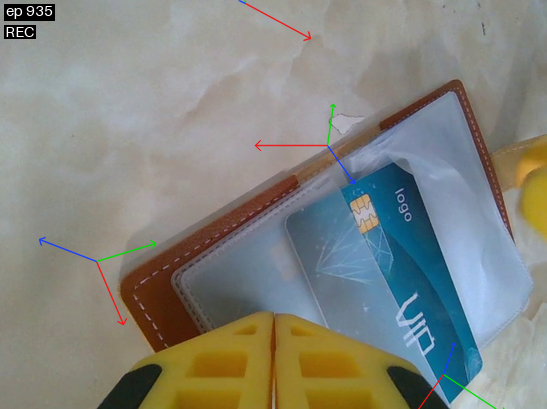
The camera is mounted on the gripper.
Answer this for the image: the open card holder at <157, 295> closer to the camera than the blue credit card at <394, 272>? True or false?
true
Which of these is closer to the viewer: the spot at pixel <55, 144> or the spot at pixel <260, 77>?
the spot at pixel <55, 144>
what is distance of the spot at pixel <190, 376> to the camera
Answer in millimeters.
~62 mm
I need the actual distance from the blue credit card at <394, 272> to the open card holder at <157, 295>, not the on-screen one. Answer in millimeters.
~74 mm
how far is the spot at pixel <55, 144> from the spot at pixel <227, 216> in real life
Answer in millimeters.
~45 mm
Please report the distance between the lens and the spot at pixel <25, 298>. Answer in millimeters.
~72 mm
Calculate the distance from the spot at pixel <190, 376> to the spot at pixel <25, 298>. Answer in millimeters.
~41 mm
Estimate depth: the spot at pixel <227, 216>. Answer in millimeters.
~97 mm
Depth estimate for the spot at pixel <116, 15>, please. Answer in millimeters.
~84 mm
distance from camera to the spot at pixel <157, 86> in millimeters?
~88 mm
